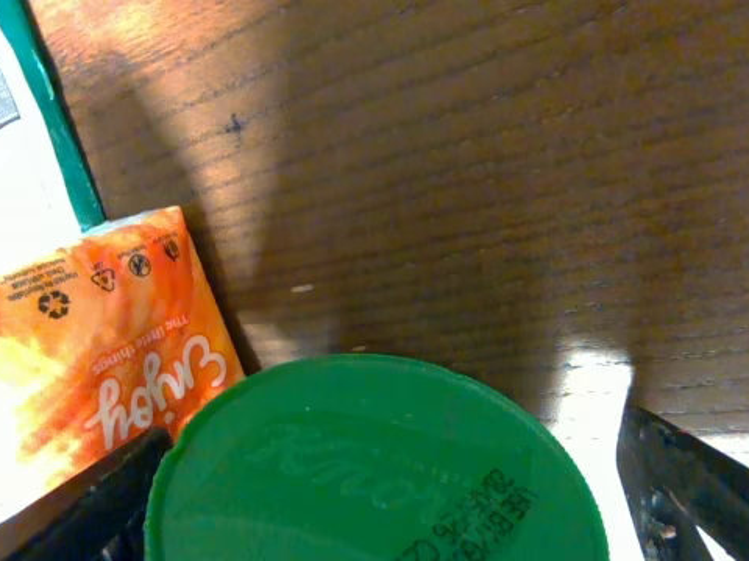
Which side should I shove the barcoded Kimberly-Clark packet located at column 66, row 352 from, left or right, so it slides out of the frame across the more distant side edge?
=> left
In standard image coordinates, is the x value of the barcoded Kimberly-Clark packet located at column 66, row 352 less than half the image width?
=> yes
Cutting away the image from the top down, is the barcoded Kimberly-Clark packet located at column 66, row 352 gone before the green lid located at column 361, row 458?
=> yes
